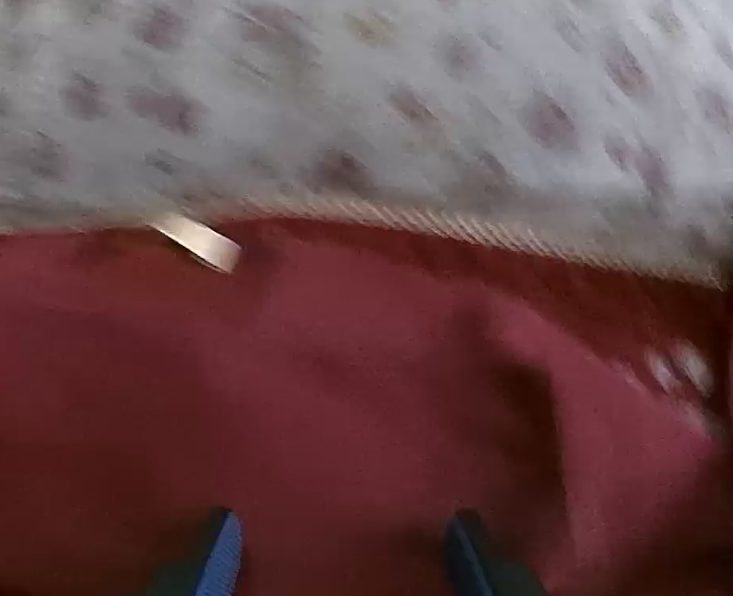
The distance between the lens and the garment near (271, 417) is 15.4 cm.
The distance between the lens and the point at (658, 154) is 23.9 cm.
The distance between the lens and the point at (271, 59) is 23.6 cm.
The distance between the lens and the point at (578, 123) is 23.9 cm.
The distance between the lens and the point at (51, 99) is 24.1 cm.
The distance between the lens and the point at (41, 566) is 10.3 cm.
